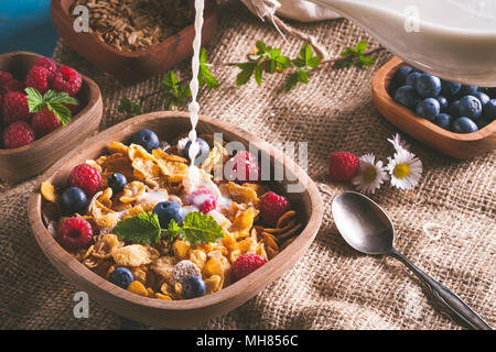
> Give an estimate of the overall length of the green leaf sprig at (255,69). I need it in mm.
188 millimetres
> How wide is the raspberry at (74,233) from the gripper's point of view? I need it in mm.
19 millimetres
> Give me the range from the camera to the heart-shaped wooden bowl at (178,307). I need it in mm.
440 millimetres
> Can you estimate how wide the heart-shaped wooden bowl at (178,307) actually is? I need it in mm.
149 millimetres
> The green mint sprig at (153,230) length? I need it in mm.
58 millimetres
